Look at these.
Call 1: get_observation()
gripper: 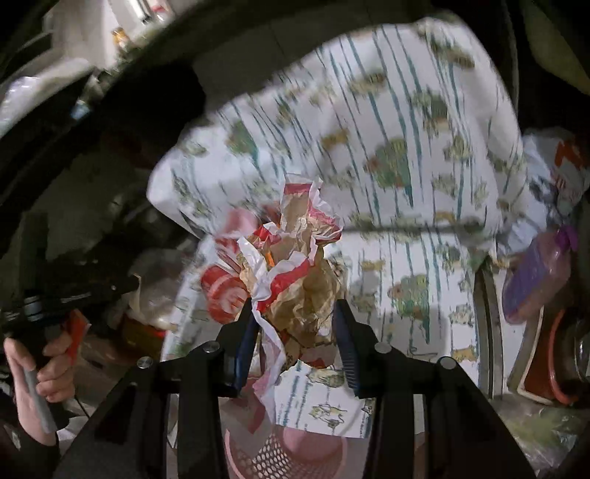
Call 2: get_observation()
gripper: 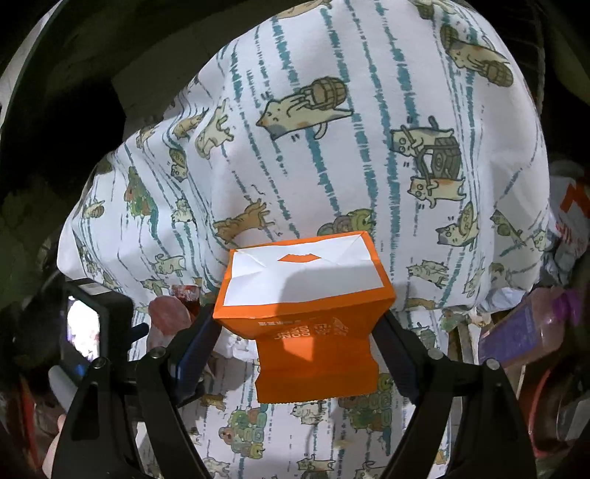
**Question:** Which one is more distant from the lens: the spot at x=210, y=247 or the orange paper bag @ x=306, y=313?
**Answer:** I'd go with the spot at x=210, y=247.

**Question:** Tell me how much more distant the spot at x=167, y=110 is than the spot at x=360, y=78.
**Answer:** by 0.114 metres

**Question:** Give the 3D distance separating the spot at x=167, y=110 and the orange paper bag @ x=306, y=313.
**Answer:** ~0.275 metres

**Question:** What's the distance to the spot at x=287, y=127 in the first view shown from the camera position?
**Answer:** The camera is 0.327 metres from the spot at x=287, y=127 in the first view shown.

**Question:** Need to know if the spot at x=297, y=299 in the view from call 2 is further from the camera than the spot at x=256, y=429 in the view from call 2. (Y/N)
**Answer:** N

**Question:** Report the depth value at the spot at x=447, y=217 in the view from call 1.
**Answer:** 0.291 metres.

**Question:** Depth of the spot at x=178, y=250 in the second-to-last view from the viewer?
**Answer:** 0.620 metres or so.

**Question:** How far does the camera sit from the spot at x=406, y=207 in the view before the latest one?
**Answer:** About 0.311 metres.

